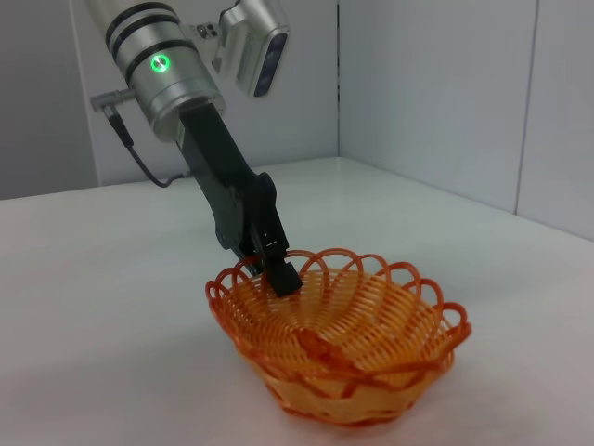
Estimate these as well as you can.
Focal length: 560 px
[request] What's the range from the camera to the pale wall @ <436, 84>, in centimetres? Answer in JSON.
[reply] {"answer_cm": 70.6}
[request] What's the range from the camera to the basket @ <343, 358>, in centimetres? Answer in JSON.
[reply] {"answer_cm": 34.5}
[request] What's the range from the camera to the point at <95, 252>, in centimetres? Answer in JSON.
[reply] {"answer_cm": 55.5}
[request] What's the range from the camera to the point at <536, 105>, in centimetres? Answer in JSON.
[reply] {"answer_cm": 57.4}
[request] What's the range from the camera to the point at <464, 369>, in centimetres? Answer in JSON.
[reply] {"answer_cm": 34.5}
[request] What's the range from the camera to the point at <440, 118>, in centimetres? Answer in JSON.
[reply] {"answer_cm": 71.0}
